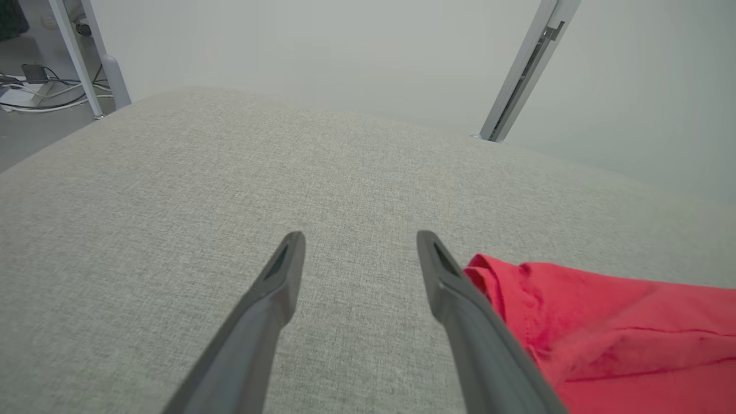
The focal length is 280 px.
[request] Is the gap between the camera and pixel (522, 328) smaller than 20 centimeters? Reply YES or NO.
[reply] YES.
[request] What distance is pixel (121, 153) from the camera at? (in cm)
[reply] 24
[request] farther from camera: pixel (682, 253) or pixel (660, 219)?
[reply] pixel (660, 219)
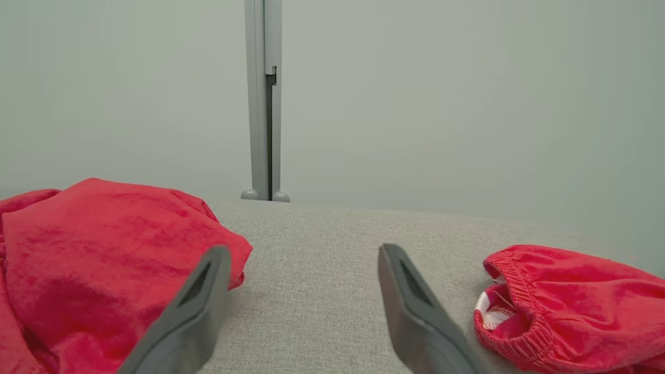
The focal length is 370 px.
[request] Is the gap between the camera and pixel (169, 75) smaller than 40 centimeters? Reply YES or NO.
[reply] NO.
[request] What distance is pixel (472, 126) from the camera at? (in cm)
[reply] 76
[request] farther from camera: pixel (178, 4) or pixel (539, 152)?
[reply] pixel (539, 152)
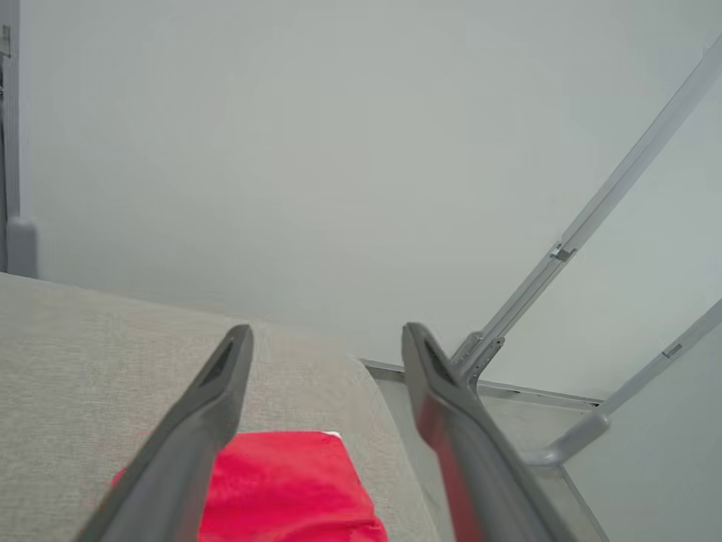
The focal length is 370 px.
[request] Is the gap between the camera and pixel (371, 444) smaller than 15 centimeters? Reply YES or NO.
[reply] NO.
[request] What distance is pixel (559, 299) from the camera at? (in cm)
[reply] 94
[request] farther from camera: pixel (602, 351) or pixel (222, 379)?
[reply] pixel (602, 351)
